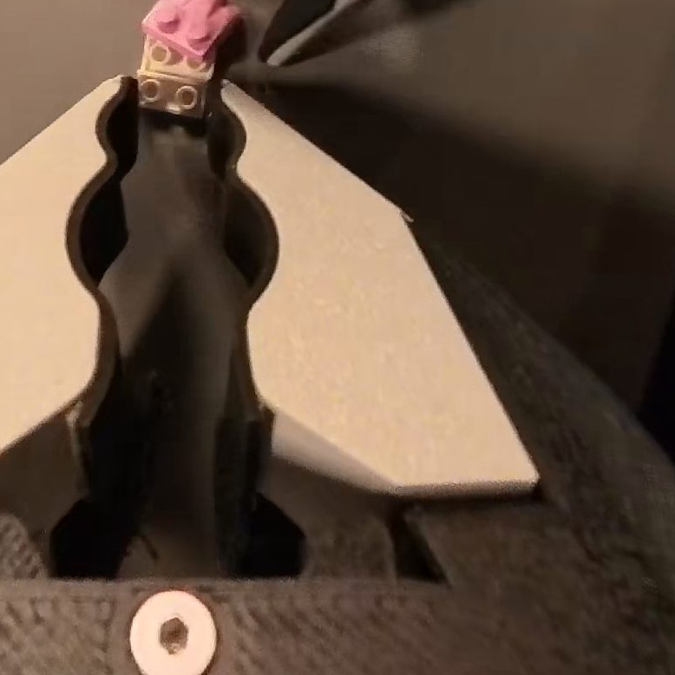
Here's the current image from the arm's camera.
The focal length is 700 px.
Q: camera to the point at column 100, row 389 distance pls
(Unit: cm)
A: 7.3 centimetres
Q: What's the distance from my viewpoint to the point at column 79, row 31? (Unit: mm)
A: 140 millimetres
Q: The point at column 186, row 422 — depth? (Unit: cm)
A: 14.2 centimetres
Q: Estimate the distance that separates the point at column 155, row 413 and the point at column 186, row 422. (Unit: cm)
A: 0.6 centimetres
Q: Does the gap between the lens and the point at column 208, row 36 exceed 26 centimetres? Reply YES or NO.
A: NO
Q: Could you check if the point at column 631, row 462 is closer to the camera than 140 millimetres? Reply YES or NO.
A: YES
